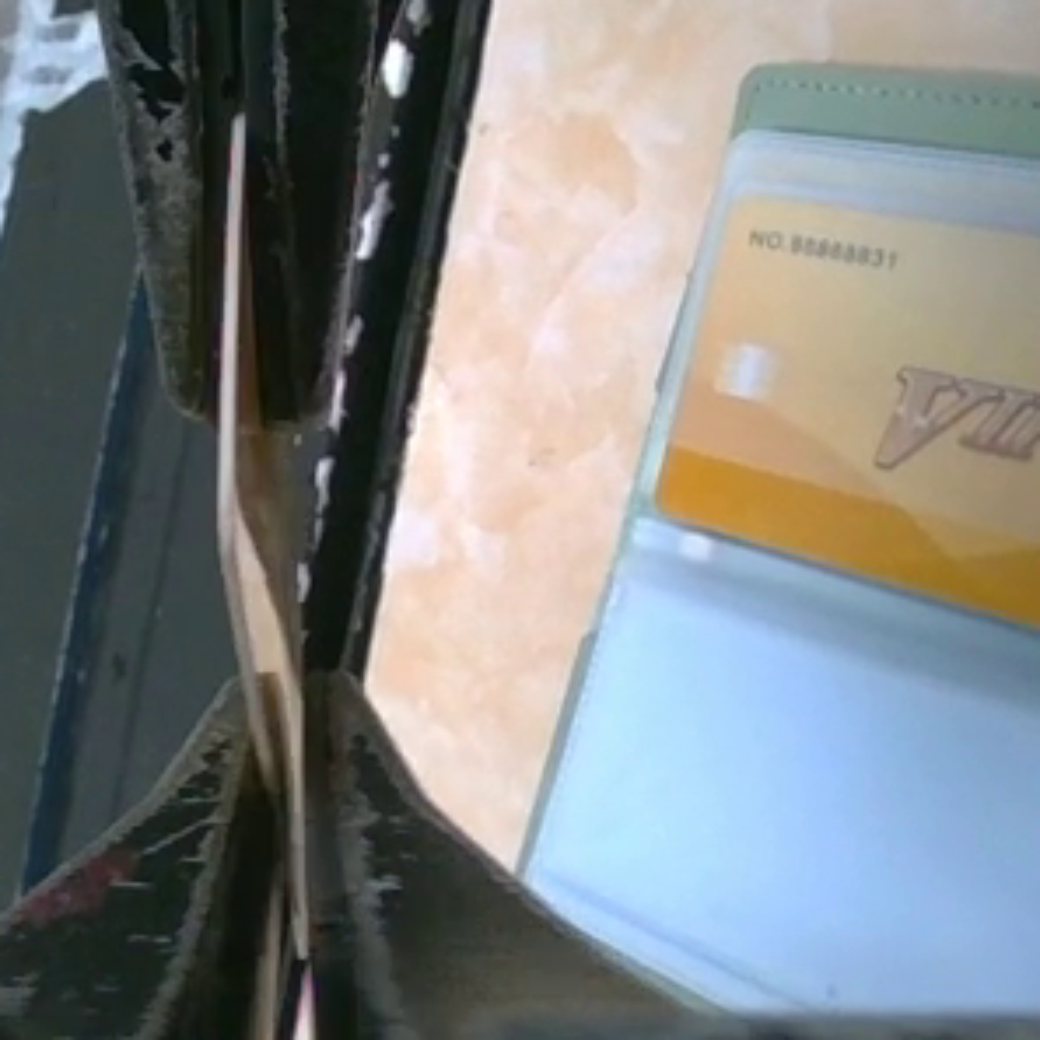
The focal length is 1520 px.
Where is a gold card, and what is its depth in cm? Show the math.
Location: (978, 411)
Opposite edges: (924, 596), (1030, 237)
Size in the image = √((1030 − 924)² + (596 − 237)²) = 374 px
True size ≈ 5.4 cm
Distance from the camera = focal length × true size / size in the image = 1520 × 5.4 / 374 = 21.9 cm
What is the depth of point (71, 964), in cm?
8.0
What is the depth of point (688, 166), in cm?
26.8
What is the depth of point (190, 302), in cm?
10.8
